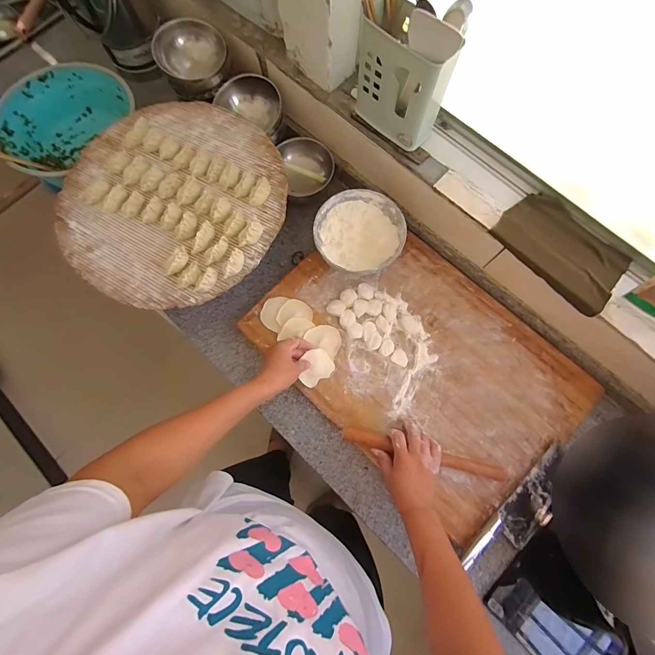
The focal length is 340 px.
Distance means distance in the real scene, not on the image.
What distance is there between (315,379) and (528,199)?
0.48 m

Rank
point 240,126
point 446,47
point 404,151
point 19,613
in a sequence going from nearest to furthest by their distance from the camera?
1. point 19,613
2. point 446,47
3. point 404,151
4. point 240,126

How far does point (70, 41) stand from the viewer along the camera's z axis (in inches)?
37.13

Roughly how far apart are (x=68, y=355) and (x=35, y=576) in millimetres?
1734

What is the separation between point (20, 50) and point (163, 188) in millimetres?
684

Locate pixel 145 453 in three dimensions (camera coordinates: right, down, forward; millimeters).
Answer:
(-218, 151, 407)

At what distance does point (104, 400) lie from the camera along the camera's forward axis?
1513mm

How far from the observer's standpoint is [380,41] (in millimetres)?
481

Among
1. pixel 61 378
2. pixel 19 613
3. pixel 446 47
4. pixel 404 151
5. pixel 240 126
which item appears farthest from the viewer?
pixel 61 378

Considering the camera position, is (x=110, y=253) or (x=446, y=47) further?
(x=110, y=253)

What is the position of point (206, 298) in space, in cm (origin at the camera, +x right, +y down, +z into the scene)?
(-20.9, -5.0, 58.6)

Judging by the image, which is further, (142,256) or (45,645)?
(142,256)

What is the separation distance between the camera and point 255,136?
2.167 feet

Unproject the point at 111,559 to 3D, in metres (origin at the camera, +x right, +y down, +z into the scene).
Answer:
(-0.167, 0.179, 0.262)

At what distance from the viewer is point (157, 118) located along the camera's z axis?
66.3cm

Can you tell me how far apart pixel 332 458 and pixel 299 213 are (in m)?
0.51

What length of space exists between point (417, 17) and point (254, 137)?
35.1cm

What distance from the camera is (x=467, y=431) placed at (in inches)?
23.77

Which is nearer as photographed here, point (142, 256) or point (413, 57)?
point (413, 57)

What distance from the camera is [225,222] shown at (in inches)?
23.91

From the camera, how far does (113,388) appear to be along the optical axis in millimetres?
1531

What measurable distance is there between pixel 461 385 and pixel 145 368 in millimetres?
1425

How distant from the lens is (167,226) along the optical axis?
1.954ft
